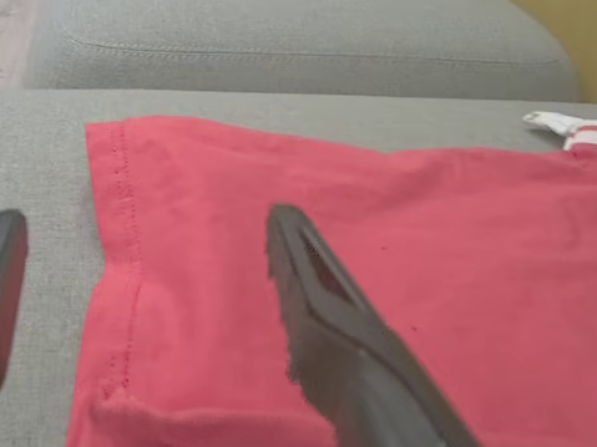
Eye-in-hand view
- further back: point 70,100 or the garment at 466,346: point 70,100
- point 283,441–the garment at 466,346 distance: 95 millimetres
- depth margin point 499,164 over point 349,203: 56 millimetres
- range delta point 257,133 minus point 283,441: 127 millimetres
- point 314,365 z-depth: 89 millimetres
- sensor-to-point 332,164 distance: 304 millimetres
